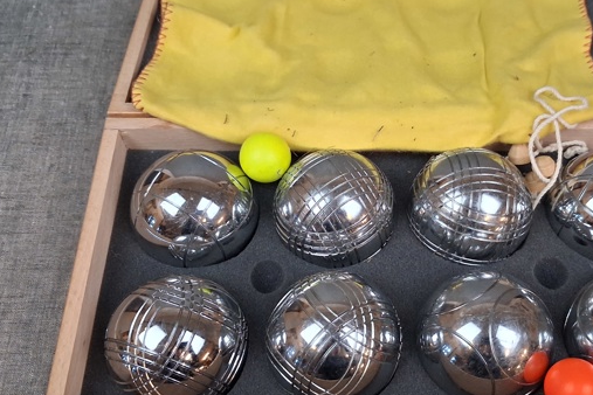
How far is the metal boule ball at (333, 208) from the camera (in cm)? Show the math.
Opposite edges: (273, 208), (393, 208)
Actual span ≈ 7.2 cm
Apparent span = 393 − 273 = 120 px
Focal length ≈ 730 px
Depth = focal length × actual span ÷ apparent span = 730 × 7.2 ÷ 120 = 43.8 cm
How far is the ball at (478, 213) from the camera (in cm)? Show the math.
Opposite edges: (410, 206), (533, 206)
Actual span ≈ 7.4 cm
Apparent span = 533 − 410 = 123 px
Depth = focal length × actual span ÷ apparent span = 730 × 7.4 ÷ 123 = 43.9 cm
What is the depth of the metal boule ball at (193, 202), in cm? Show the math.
Opposite edges: (129, 207), (257, 207)
Actual span ≈ 7.7 cm
Apparent span = 257 − 129 = 128 px
Depth = focal length × actual span ÷ apparent span = 730 × 7.7 ÷ 128 = 43.9 cm
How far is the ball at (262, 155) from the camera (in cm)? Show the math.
Opposite edges: (238, 158), (291, 158)
Actual span ≈ 3.2 cm
Apparent span = 291 − 238 = 53 px
Depth = focal length × actual span ÷ apparent span = 730 × 3.2 ÷ 53 = 44.1 cm
